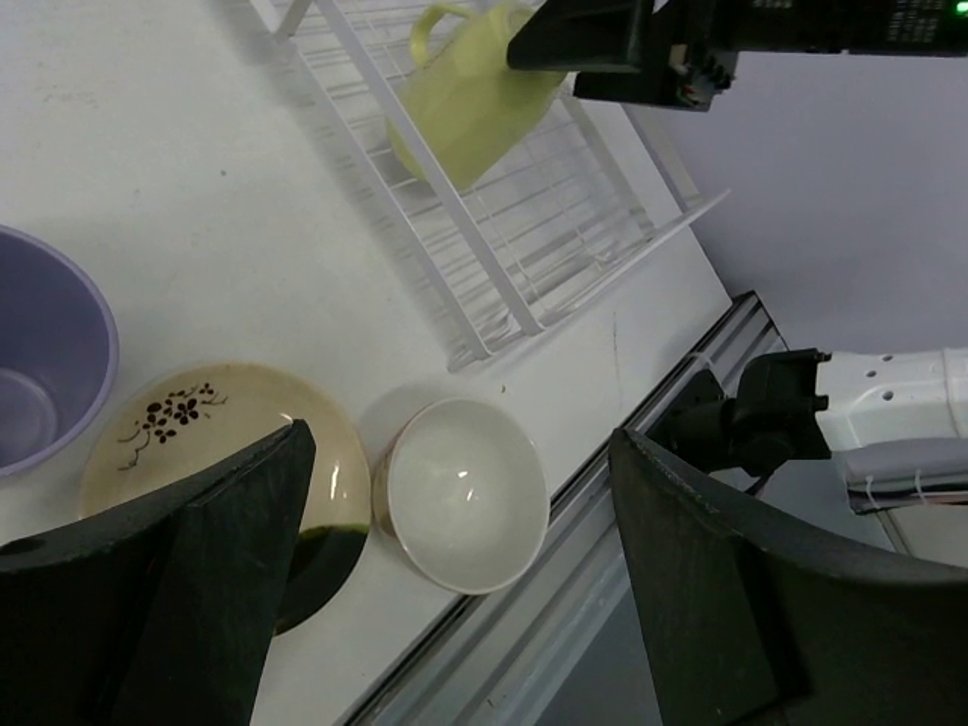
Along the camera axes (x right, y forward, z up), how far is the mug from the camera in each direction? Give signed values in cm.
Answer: (-0.6, 37.1, 16.4)
